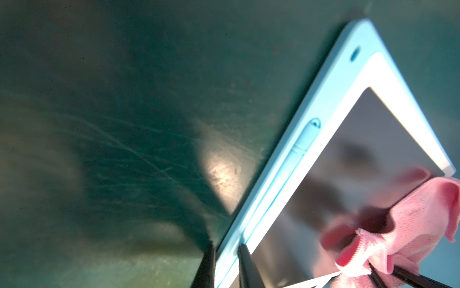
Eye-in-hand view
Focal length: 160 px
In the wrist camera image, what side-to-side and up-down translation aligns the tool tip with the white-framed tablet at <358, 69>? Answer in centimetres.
5.1 cm to the right, 8.4 cm up

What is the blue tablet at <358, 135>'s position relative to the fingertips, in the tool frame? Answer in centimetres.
6.8 cm to the right, 5.4 cm up, 1.5 cm forward

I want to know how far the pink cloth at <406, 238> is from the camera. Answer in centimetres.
19.5 cm

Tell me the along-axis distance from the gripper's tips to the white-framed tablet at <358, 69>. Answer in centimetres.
0.7 cm

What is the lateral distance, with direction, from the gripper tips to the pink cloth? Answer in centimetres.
21.7 cm to the right

